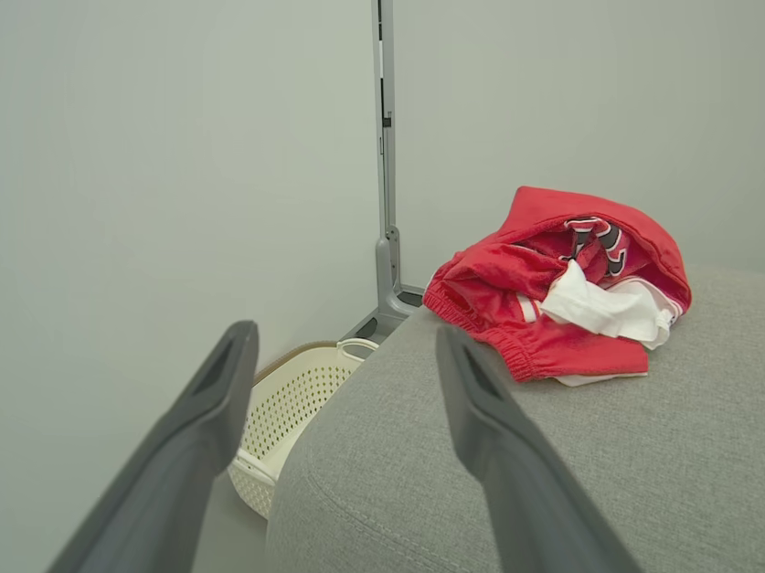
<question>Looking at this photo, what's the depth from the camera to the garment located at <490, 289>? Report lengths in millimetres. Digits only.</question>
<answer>387</answer>
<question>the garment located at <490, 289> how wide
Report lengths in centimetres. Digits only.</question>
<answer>15.3</answer>
